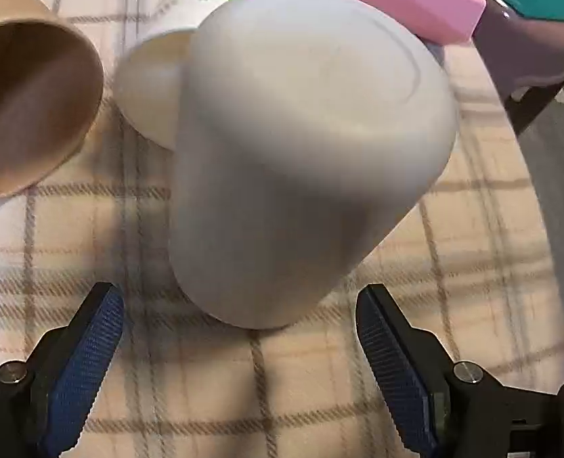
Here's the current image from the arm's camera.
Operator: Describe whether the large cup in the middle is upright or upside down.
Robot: The large cup in the middle is upside down.
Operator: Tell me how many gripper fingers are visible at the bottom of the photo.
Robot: There are two gripper fingers visible.
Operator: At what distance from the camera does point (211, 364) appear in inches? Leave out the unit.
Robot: 6.3
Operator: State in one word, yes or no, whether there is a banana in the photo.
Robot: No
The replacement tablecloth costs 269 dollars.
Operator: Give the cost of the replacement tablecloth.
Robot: 269 dollars
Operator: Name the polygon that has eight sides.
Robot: An octagon
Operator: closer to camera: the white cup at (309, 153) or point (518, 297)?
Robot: white cup at (309, 153)
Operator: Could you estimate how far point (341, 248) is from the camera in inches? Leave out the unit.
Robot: 3.8
